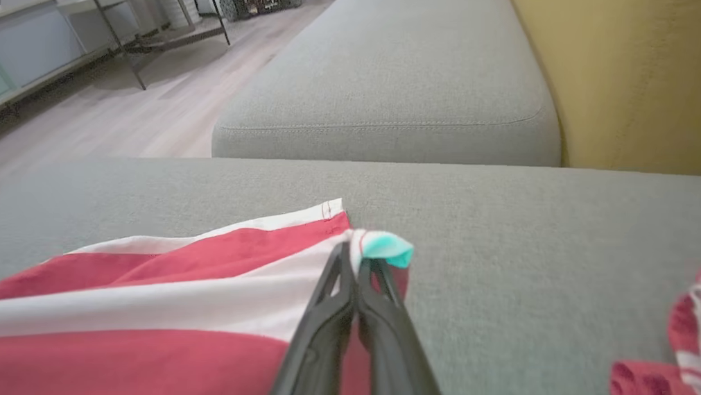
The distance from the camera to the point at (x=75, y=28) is 2090 millimetres.
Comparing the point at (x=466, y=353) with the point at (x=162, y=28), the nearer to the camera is the point at (x=466, y=353).
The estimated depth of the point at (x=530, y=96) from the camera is 492 millimetres.
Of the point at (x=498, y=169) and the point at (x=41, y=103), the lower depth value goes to the point at (x=498, y=169).
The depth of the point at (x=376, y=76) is 559 millimetres.
